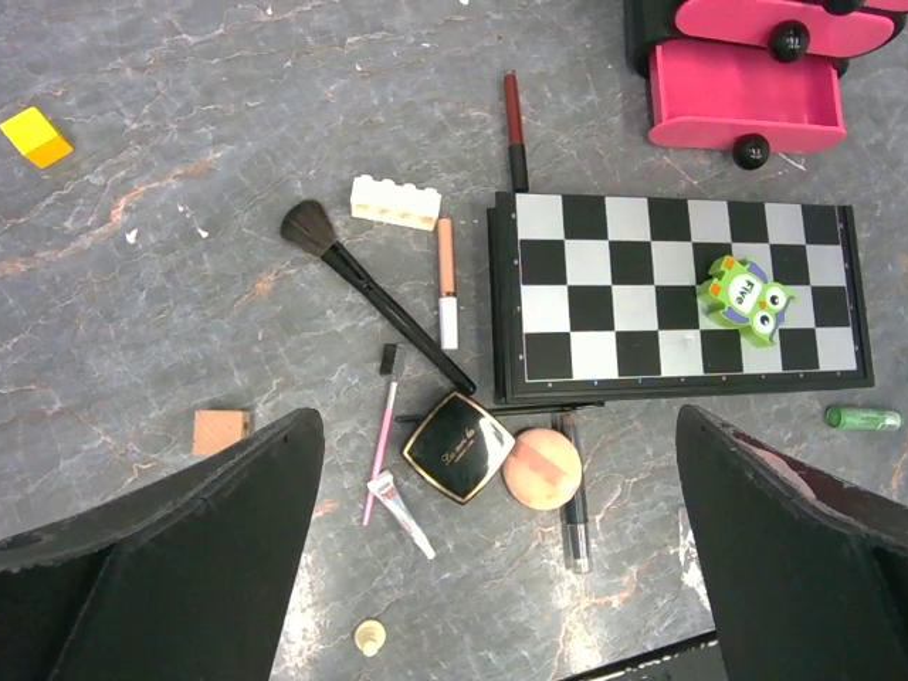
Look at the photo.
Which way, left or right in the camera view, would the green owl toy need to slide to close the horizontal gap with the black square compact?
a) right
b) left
b
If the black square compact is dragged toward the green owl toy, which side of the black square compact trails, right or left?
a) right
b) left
b
